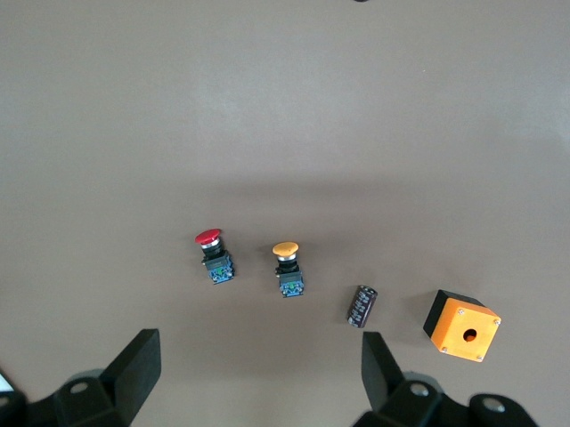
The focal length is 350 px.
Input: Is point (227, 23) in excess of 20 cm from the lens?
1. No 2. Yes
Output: 2
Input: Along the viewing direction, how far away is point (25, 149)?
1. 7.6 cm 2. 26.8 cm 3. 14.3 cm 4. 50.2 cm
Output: 4
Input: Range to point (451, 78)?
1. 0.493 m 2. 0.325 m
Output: 1
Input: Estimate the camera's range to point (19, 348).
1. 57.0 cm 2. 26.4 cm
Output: 1
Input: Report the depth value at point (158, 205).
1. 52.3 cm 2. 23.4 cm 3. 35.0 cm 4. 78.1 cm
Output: 1
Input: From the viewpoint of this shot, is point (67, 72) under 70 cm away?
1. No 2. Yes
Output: 2
